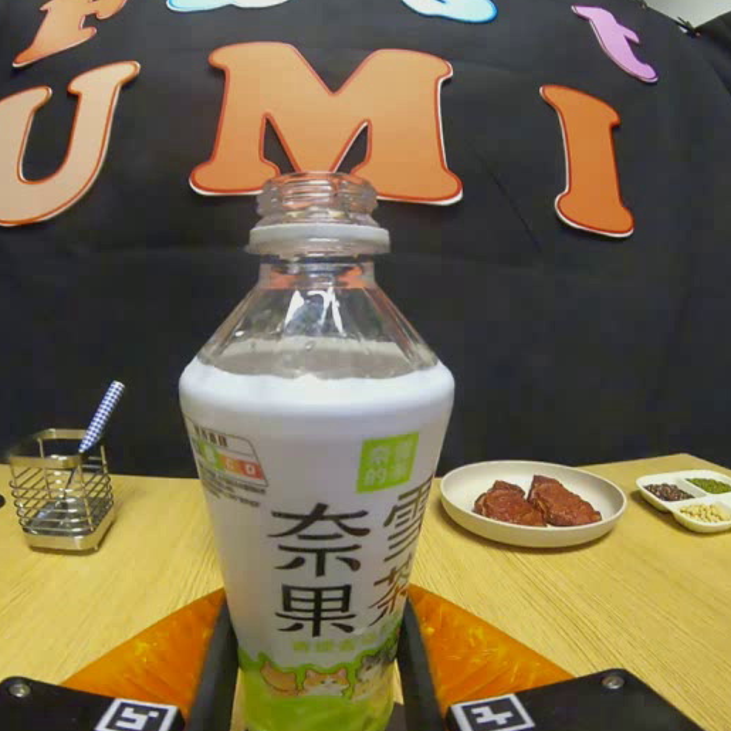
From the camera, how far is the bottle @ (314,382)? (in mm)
78 millimeters
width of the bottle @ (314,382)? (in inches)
1.9 inches
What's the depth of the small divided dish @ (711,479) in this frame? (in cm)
43.1 centimeters
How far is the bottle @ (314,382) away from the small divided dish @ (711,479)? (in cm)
63.4 centimeters
